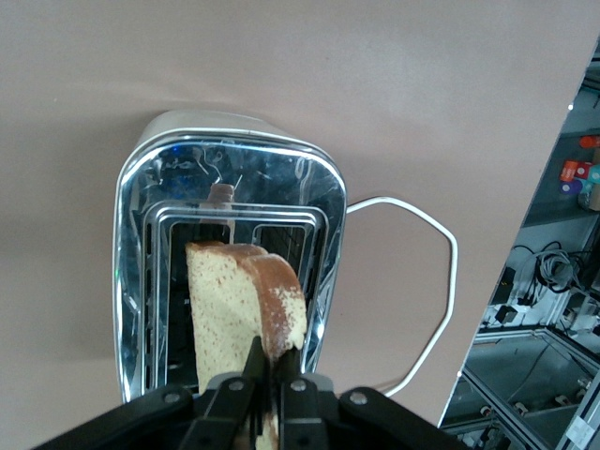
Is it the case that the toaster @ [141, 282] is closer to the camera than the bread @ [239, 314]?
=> no
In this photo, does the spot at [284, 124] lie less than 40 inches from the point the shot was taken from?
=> yes
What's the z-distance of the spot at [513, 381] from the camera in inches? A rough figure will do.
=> 87
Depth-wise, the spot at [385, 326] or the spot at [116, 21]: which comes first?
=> spot at [116, 21]
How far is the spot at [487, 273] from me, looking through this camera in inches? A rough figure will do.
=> 23
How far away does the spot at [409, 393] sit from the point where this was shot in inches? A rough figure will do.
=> 25
